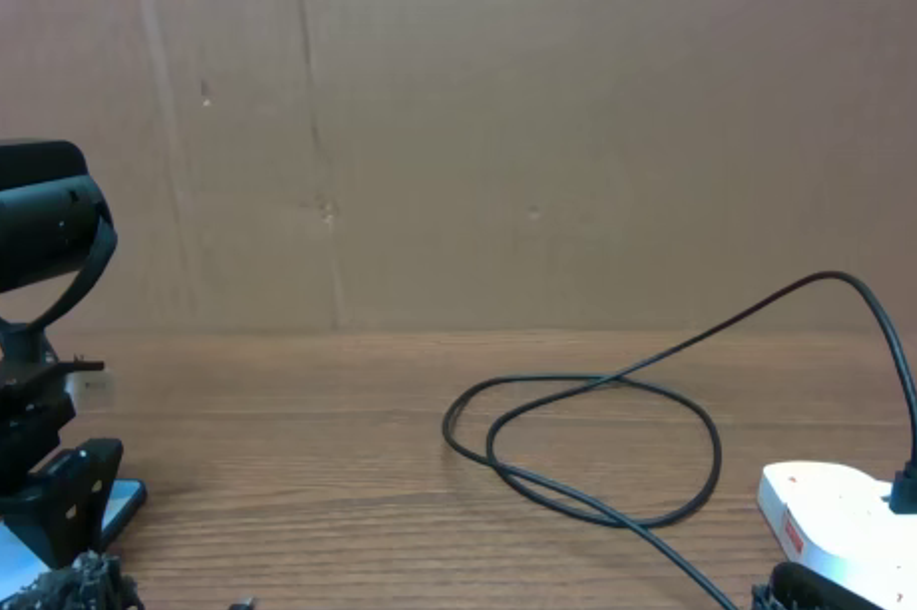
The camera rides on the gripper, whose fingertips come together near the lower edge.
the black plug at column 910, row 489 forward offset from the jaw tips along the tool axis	16.7 cm.
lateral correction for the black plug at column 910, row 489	Right.
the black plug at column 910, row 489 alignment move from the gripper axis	Right 20.6 cm; down 10.3 cm.
